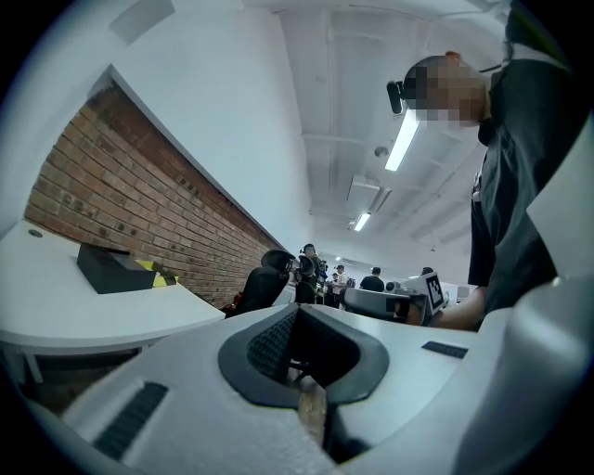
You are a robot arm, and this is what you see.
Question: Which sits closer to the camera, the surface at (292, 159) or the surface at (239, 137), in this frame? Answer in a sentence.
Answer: The nearer one is the surface at (239, 137).

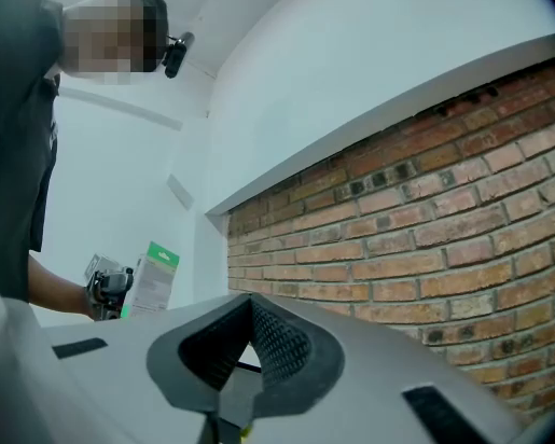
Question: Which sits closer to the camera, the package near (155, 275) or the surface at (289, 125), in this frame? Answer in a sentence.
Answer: The nearer one is the package near (155, 275).

